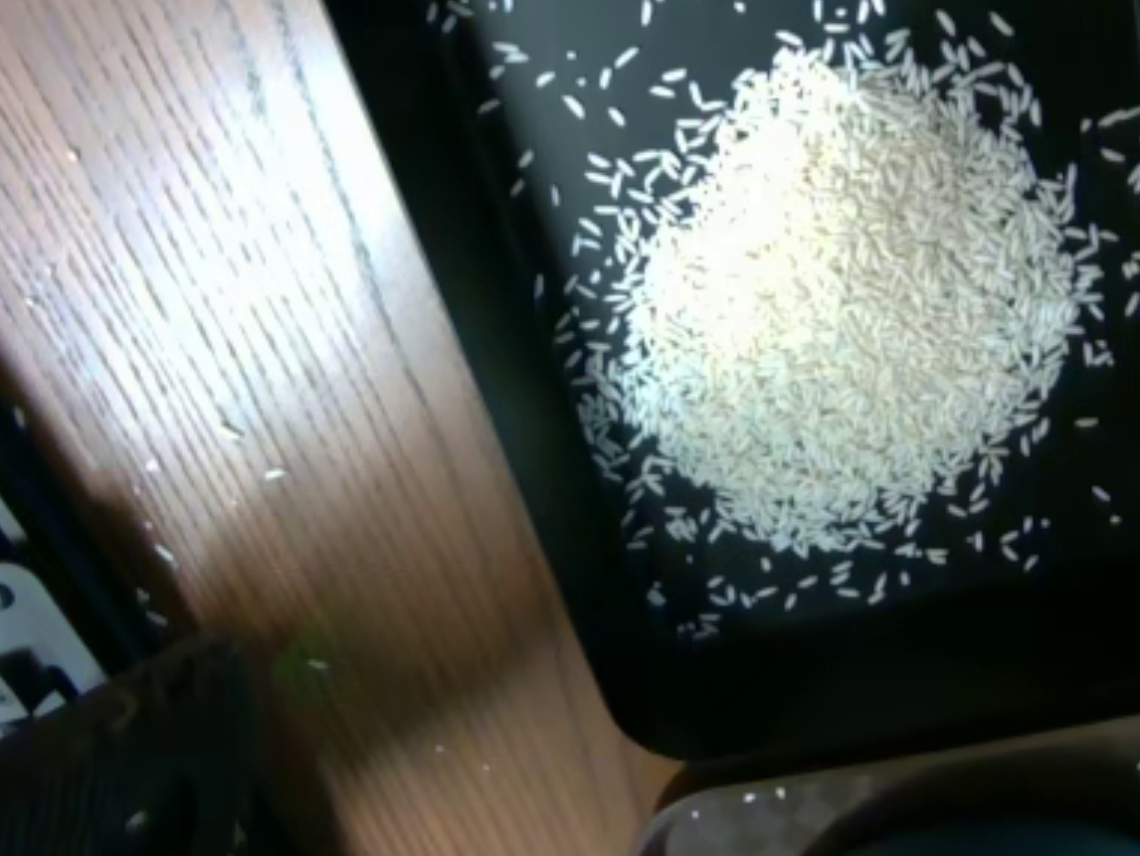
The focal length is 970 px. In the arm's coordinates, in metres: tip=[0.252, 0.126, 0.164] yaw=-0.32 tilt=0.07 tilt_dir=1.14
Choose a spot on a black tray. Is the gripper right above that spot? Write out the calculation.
Black tray: at (1001, 648)
Going straight down, the gripper lands at: (697, 221)
Error right in the picture ≈ 0.091 m
Error up in the picture ≈ -0.126 m
Picture right, in the arm's axes = (cos(yaw), sin(yaw)) = (cos(-0.32), sin(-0.32)) = (0.949, -0.315)
Picture up, in the arm's axes = (-sin(yaw), cos(yaw)) = (0.315, 0.949)
Move = error right · picture right + error up · picture up = 0.091 · (0.949, -0.315) + (-0.126) · (0.315, 0.949) = (0.047, -0.148) m
Goal = tip + move = (0.252, 0.126) + (0.047, -0.148) = (0.299, -0.022) m
Distance to move = √(0.047² + (-0.148)²) = 0.155 m
Lined up (within 0.02 m)? 0.155 ≥ 0.02, so no
